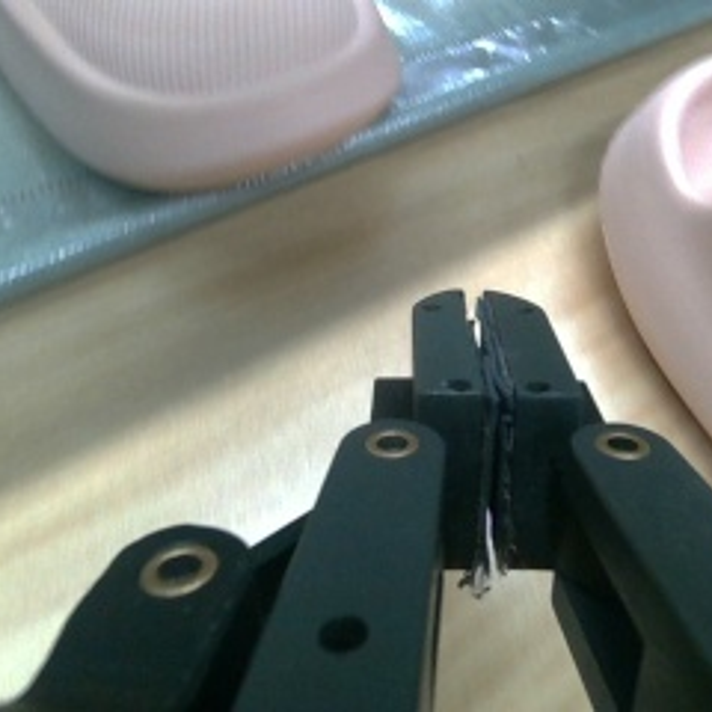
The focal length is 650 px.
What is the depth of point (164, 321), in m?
0.15
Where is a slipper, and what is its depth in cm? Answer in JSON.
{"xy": [191, 93], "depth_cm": 13.8}
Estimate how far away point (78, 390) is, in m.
0.14
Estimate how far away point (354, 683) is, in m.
0.05
